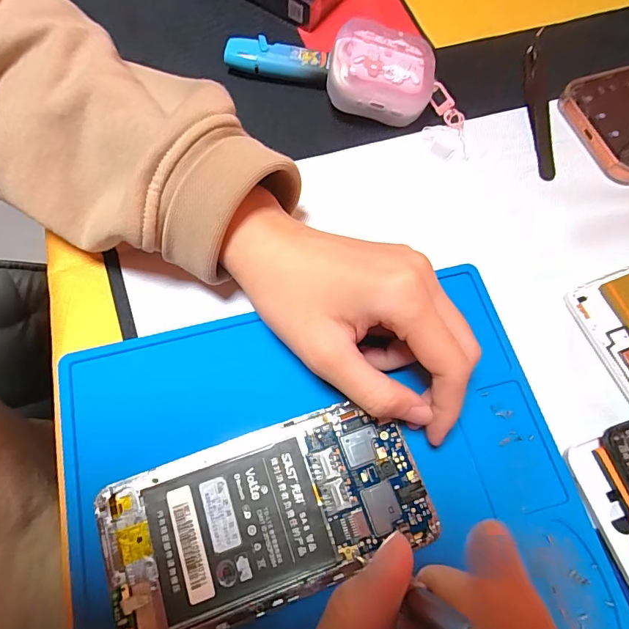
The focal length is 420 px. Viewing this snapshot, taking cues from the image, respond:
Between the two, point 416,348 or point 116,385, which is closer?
point 416,348

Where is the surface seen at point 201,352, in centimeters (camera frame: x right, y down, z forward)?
(-5.9, 2.0, 21.7)

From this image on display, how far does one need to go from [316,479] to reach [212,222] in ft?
0.41

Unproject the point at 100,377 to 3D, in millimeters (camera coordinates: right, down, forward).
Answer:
(-109, 32, 209)

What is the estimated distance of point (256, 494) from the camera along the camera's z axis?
0.617 ft

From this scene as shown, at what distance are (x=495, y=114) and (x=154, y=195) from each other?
0.23 m

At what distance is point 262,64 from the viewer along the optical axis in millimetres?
281

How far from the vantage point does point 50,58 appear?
0.677ft

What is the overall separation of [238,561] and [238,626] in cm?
2.4

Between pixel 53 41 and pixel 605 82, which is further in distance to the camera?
pixel 605 82

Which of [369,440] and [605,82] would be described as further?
[605,82]

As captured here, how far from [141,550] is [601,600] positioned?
20.1 cm

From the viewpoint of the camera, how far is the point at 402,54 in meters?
0.26

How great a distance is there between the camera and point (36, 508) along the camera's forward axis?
0.29 m

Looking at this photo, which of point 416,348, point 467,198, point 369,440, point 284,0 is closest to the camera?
point 416,348

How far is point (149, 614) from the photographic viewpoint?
168 millimetres

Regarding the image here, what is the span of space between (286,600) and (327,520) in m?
0.04

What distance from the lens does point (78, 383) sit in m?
0.21

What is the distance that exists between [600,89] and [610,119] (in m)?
0.03

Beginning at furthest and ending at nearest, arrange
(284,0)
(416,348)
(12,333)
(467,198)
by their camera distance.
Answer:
1. (12,333)
2. (284,0)
3. (467,198)
4. (416,348)

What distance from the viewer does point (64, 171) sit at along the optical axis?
20.6 centimetres

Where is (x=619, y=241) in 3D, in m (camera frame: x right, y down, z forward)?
(0.179, -0.043, 0.250)

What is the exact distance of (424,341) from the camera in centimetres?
16.6
